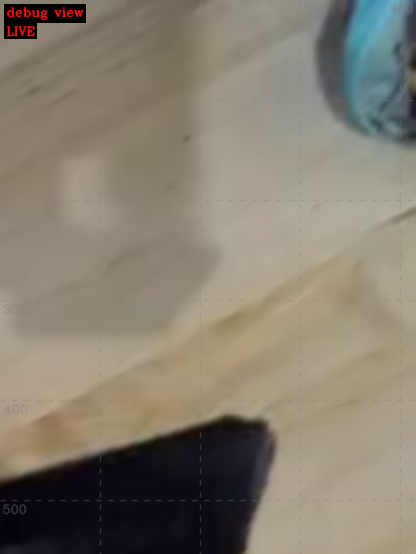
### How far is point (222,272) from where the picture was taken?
Approx. 17.7 inches.

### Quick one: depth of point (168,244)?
Approx. 17.5 inches.

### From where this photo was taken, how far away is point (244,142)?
Approx. 17.0 inches.

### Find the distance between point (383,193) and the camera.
Approx. 17.1 inches.

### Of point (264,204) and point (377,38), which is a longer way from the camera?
Point (264,204).

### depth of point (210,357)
Approx. 18.1 inches.

